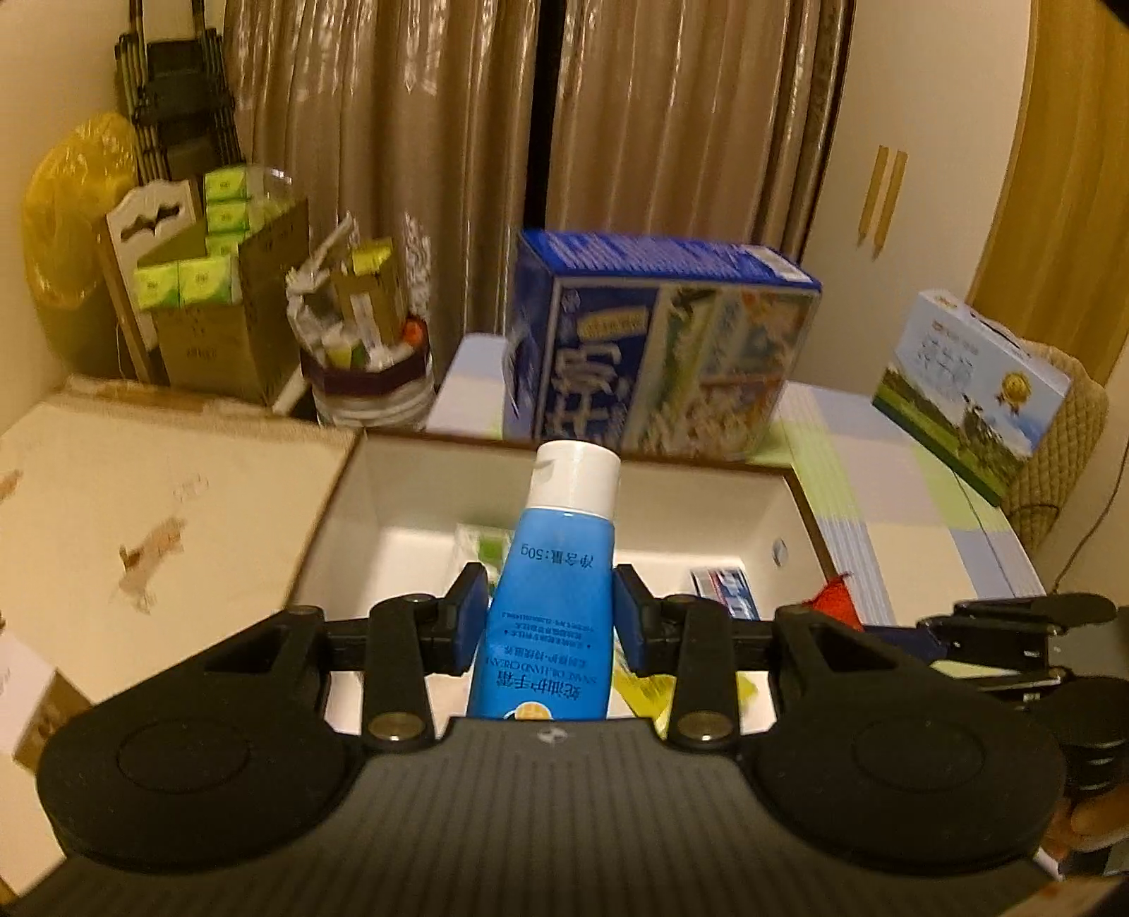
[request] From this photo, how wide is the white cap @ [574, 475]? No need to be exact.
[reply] 1 inch
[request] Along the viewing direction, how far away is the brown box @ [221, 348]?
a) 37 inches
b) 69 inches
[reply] a
